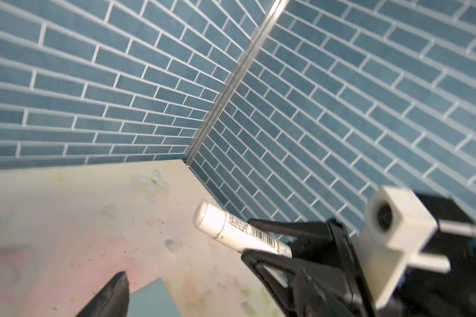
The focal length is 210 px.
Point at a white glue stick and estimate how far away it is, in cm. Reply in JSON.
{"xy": [215, 221], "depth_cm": 17.2}
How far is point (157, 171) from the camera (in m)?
0.737
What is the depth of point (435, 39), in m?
0.509
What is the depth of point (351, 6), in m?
0.601
